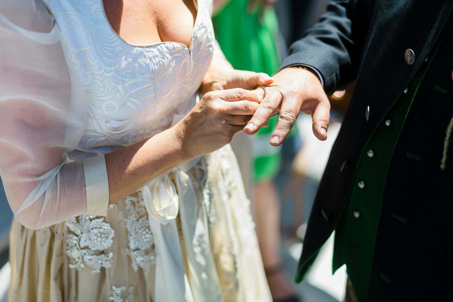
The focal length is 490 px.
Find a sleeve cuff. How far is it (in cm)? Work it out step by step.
Location: (96, 185)
Opposite edges: (95, 156), (98, 215)
Size in the image = sqrt((98 - 95)^2 + (215 - 156)^2) = 59 px
Physical size: about 8.7 cm
Distance from the camera = focal length * physical size / size in the image = 490 * 8.7 / 59 = 72.3 cm
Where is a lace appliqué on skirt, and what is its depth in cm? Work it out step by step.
Location: (138, 232)
Opposite edges: (133, 193), (145, 273)
Size in the image = sqrt((145 - 133)^2 + (273 - 193)^2) = 81 px
Physical size: about 13.4 cm
Distance from the camera = focal length * physical size / size in the image = 490 * 13.4 / 81 = 81.1 cm
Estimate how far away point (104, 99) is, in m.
0.69
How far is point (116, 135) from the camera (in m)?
0.75
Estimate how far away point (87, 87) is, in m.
0.68
